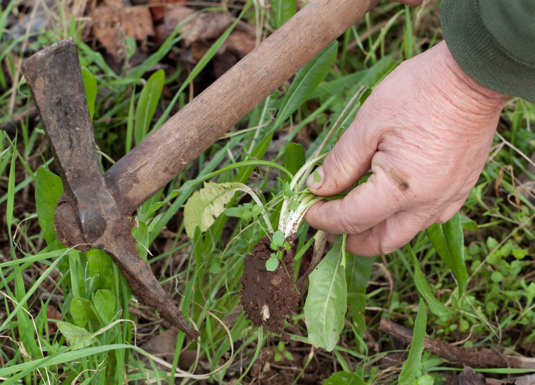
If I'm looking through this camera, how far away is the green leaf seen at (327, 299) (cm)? About 29.9 cm.
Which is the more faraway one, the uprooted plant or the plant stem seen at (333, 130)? The plant stem.
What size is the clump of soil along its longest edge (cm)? About 6.4 cm.
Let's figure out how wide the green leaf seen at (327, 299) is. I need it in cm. About 2.6 cm.
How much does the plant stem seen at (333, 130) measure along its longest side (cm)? About 9.1 cm.
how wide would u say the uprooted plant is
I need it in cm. About 9.1 cm.
